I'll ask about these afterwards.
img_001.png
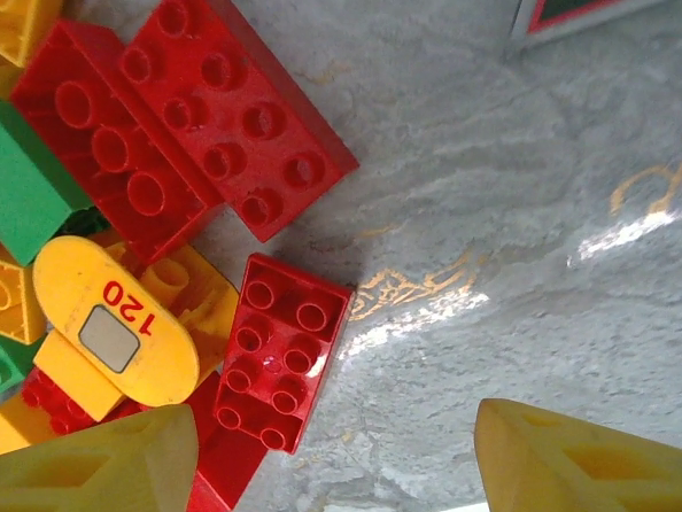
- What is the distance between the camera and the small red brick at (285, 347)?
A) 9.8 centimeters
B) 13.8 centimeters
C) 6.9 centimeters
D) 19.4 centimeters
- B
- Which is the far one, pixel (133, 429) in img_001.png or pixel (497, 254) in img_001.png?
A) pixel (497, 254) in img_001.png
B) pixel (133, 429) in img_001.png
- A
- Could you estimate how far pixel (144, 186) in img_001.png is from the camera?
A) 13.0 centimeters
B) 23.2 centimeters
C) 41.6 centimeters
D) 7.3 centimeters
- A
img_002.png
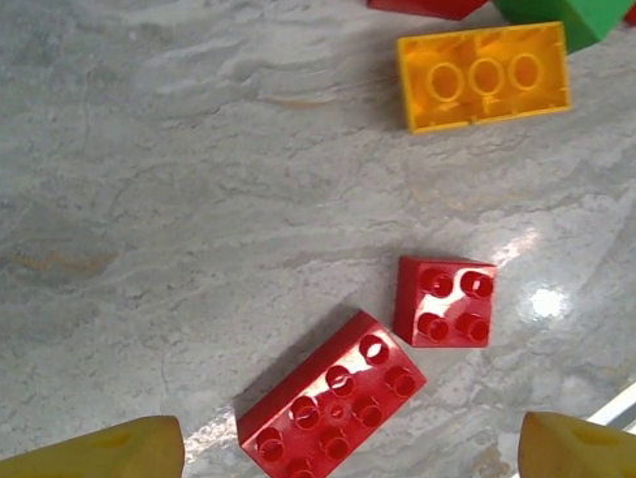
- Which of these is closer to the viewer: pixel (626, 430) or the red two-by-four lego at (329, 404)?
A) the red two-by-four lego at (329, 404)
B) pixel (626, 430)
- A
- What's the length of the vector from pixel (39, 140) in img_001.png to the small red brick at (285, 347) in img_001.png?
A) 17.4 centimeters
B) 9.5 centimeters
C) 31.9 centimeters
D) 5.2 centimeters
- B
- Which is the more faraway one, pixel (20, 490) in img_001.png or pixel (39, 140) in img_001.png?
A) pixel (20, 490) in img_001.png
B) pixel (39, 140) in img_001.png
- B
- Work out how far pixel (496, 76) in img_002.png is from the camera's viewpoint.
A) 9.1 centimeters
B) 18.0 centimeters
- B
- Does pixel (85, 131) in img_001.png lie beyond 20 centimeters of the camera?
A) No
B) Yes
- A
